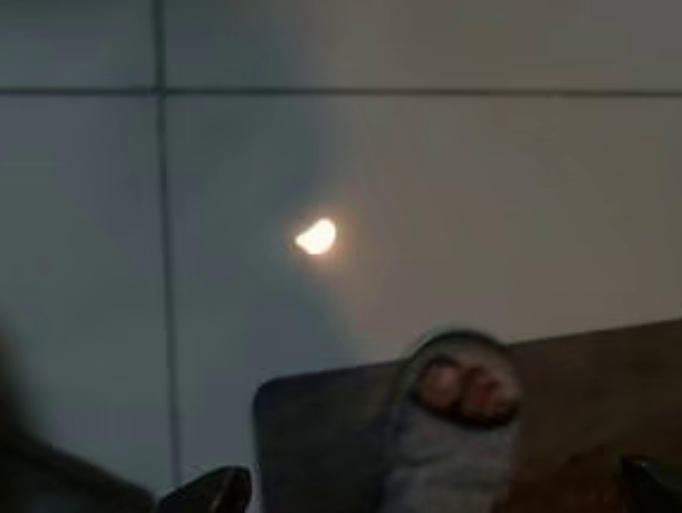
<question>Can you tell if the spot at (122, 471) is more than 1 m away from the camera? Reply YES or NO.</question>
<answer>NO</answer>
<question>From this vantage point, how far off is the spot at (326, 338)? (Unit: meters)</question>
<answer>0.704 m</answer>
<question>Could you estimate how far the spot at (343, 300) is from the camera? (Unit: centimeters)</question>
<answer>69.4 cm</answer>
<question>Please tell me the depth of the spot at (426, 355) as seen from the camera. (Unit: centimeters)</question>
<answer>72.3 cm</answer>
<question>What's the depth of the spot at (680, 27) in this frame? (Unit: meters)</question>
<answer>0.662 m</answer>
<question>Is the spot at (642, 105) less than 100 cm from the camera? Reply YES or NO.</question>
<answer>YES</answer>
